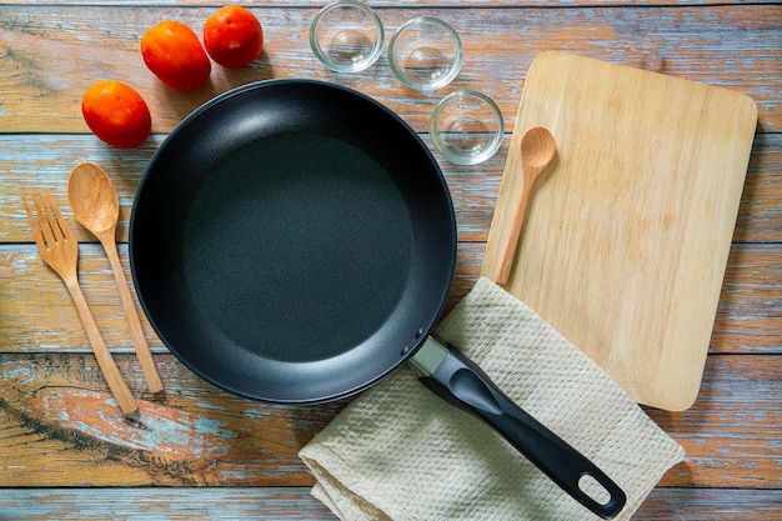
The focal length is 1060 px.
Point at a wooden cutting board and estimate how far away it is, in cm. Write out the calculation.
Position in the image: (627, 216)
Edges: (615, 64), (645, 404)
Apparent span = √((645 - 615)² + (404 - 64)²) = 341 px
Real span ≈ 28.2 cm
Distance from the camera = focal length × real span / apparent span = 1060 × 28.2 / 341 = 87.7 cm
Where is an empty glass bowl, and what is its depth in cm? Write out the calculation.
Position in the image: (425, 54)
Edges: (389, 43), (461, 65)
Apparent span = √((461 - 389)² + (65 - 43)²) = 75 px
Real span ≈ 6.3 cm
Distance from the camera = focal length × real span / apparent span = 1060 × 6.3 / 75 = 89.0 cm
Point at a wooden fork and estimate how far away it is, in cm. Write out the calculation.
Position in the image: (66, 266)
Edges: (34, 194), (129, 411)
Apparent span = √((129 - 34)² + (411 - 194)²) = 237 px
Real span ≈ 19.6 cm
Distance from the camera = focal length × real span / apparent span = 1060 × 19.6 / 237 = 87.7 cm
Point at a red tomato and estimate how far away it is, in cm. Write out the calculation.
Position in the image: (175, 55)
Edges: (151, 29), (202, 84)
Apparent span = √((202 - 151)² + (84 - 29)²) = 75 px
Real span ≈ 5.9 cm
Distance from the camera = focal length × real span / apparent span = 1060 × 5.9 / 75 = 83.4 cm
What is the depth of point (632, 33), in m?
0.889
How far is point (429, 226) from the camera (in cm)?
86.9
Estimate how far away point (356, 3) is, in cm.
87.6
